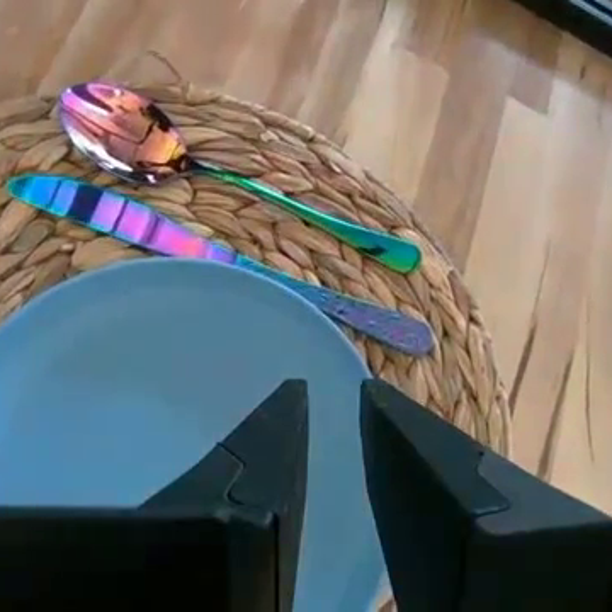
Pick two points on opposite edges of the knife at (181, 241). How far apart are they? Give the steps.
True size ≈ 22.6 cm
Endpoints: (17, 177), (432, 339)
Apparent size = √((432 - 17)² + (339 - 177)²) = 445 px
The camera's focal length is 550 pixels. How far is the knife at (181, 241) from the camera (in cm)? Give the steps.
Depth = focal length × true size / apparent size = 550 × 22.6 / 445 = 27.9 cm
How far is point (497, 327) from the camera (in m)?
0.33
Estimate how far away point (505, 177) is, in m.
0.36
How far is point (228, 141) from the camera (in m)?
0.30
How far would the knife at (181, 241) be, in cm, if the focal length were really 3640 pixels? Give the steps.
Depth = focal length × true size / apparent size = 3640 × 22.6 / 445 = 184.9 cm
